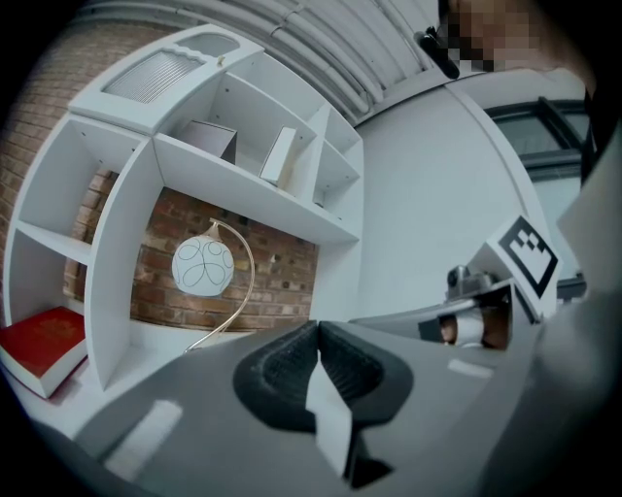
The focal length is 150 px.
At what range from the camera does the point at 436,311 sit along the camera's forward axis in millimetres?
80

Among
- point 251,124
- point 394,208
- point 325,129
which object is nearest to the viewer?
point 251,124

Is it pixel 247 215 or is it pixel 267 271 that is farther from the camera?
pixel 267 271

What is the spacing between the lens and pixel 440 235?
0.60m

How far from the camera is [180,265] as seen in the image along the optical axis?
0.21 meters

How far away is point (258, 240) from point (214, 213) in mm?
207

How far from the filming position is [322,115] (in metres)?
0.53

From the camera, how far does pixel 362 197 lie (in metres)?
0.64

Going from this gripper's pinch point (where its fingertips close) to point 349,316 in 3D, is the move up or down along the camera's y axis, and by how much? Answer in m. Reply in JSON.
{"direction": "down", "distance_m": 0.209}

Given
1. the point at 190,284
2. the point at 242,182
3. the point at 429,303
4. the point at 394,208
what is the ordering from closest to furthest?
the point at 190,284, the point at 242,182, the point at 429,303, the point at 394,208

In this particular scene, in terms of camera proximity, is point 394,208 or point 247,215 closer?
point 247,215

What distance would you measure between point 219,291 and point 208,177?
27.4 cm

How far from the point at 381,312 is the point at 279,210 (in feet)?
2.41

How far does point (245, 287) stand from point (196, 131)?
0.54 m

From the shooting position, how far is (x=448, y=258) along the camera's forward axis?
0.55 metres

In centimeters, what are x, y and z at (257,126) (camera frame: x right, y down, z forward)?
(-21.6, -46.0, 44.2)

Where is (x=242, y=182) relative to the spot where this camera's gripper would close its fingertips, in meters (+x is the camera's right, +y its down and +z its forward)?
(-0.179, -0.209, 0.204)

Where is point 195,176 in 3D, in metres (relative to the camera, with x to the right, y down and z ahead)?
(-0.297, -0.180, 0.288)

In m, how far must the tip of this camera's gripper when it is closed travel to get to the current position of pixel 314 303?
0.61

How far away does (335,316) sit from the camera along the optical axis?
1.848 feet

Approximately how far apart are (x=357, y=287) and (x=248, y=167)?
2.118 ft

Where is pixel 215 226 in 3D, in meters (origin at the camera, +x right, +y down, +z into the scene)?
(-0.226, -0.048, 0.297)

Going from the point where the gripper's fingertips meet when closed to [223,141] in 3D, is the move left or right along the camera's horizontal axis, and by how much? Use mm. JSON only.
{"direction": "left", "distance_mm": 214}

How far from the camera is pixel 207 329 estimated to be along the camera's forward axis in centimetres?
42.1

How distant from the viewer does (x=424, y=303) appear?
0.58m

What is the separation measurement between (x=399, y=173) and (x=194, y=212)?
116.2 centimetres

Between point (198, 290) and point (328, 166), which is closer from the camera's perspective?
point (198, 290)
